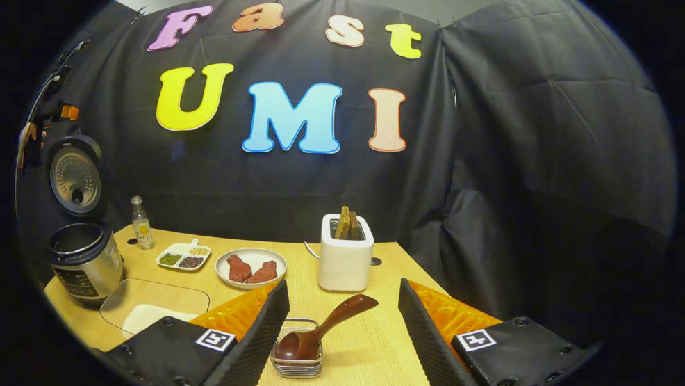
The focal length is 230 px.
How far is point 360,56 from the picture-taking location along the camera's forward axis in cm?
79.0

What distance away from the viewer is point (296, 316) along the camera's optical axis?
387 millimetres

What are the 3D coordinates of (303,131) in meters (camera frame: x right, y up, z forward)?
(-0.144, 0.252, 0.783)

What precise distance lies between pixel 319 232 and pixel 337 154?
0.35m

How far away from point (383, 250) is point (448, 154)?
52.9cm

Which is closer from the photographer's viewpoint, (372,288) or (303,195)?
(372,288)

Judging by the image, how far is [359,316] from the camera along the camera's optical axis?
0.40 m

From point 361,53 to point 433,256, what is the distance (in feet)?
3.33

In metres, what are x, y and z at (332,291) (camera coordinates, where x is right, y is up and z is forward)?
(-0.025, -0.270, 0.493)

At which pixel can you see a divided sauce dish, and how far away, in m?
(184,257), 0.520 m

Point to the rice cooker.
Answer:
(80, 268)

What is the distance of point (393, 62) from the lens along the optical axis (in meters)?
0.83

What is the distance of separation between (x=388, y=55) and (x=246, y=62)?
61.8 centimetres

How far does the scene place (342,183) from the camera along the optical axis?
842 mm

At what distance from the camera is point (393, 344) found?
311 millimetres

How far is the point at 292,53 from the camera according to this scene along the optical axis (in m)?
0.72

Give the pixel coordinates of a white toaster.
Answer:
(345, 259)

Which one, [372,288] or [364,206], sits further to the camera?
[364,206]

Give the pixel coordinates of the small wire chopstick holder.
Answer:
(296, 366)

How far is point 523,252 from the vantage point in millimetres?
544

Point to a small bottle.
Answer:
(140, 222)

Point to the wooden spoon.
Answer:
(322, 329)
